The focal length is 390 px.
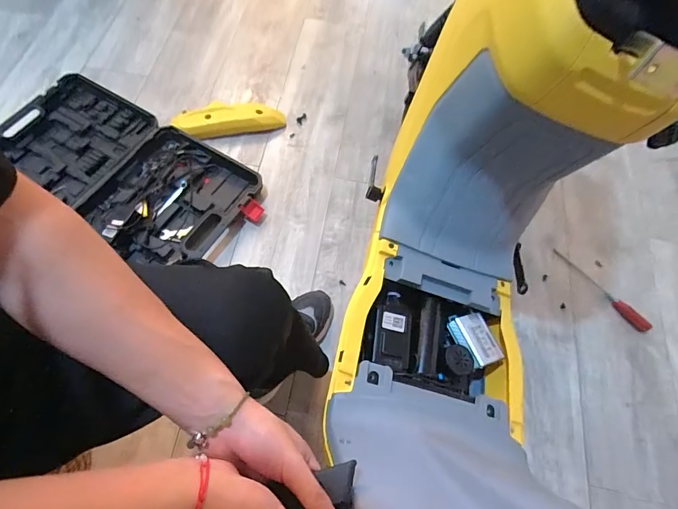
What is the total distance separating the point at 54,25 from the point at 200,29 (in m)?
0.467

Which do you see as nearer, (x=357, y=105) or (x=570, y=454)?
(x=570, y=454)

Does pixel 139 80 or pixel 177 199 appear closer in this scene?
pixel 177 199

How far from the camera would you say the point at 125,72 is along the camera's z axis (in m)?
1.135

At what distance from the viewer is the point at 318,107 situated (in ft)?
3.783

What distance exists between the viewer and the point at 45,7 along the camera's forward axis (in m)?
1.167

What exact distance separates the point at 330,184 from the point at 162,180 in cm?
41.0

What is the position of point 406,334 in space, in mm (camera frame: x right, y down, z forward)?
(99, 122, 590)

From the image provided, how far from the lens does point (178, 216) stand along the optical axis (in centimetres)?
89.3

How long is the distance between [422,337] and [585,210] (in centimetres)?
73.0

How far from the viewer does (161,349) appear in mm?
286

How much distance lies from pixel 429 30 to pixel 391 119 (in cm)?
28.2

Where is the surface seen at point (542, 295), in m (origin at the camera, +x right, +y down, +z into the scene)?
(0.461, 0.097, 0.922)

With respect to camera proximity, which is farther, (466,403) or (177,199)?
(177,199)

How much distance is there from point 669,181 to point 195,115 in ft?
4.260

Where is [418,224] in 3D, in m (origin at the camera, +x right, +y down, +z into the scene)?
(0.123, -0.045, 0.627)

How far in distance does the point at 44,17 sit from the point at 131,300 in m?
1.351

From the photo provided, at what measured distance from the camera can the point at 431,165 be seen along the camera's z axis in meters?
0.606

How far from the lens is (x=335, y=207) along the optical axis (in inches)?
38.44

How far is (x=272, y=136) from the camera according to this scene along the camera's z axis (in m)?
1.044

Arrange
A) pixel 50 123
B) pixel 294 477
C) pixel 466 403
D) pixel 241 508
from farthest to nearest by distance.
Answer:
pixel 50 123, pixel 466 403, pixel 294 477, pixel 241 508

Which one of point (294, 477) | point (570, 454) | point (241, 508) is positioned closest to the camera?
point (241, 508)

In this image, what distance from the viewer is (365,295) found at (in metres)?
0.591
